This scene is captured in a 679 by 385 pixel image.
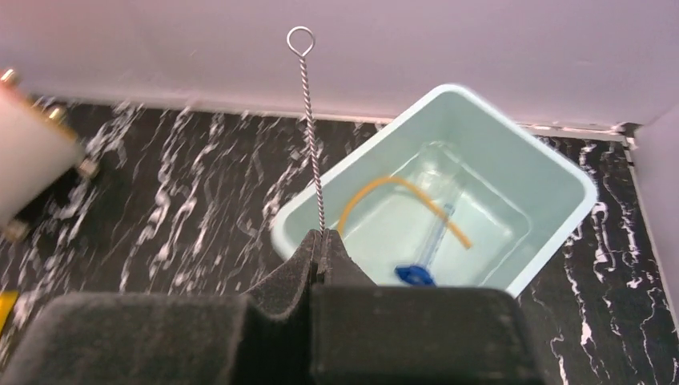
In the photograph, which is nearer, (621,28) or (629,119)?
(621,28)

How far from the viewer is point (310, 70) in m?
0.53

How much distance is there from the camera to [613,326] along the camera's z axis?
43.1 cm

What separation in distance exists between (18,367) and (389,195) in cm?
48.9

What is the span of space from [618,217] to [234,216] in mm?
556

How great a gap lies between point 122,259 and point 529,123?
2.156ft

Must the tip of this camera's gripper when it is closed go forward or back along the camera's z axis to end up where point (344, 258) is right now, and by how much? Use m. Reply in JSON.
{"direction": "back", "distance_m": 0.044}

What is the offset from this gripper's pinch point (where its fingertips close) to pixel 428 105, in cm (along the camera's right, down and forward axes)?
(11.4, -12.6, 26.5)

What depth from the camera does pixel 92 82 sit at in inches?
23.53

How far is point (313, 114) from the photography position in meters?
0.58

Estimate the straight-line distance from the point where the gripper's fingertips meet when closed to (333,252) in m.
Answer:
0.04

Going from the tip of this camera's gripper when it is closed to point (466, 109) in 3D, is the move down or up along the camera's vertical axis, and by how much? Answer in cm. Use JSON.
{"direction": "up", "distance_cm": 12.3}

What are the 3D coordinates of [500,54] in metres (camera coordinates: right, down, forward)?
(0.217, -0.192, 0.467)

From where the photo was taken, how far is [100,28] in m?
0.50

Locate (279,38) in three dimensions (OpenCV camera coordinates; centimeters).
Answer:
(-8.4, -22.0, 48.1)

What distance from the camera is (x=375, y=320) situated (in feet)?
0.10

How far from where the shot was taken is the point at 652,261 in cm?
46.5

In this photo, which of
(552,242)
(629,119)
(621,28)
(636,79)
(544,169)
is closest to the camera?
(552,242)

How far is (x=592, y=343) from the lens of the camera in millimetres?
424

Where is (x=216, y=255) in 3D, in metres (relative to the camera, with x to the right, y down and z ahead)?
(-0.173, 0.083, 0.484)

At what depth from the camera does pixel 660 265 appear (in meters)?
0.46

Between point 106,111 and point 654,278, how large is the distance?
876mm

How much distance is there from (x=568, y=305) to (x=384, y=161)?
0.989 ft

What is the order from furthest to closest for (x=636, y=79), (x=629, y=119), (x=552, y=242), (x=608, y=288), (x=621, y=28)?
1. (x=629, y=119)
2. (x=636, y=79)
3. (x=608, y=288)
4. (x=621, y=28)
5. (x=552, y=242)

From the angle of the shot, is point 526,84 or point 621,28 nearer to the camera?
point 621,28

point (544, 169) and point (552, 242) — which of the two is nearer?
point (552, 242)

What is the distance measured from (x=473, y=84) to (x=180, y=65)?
1.499 ft
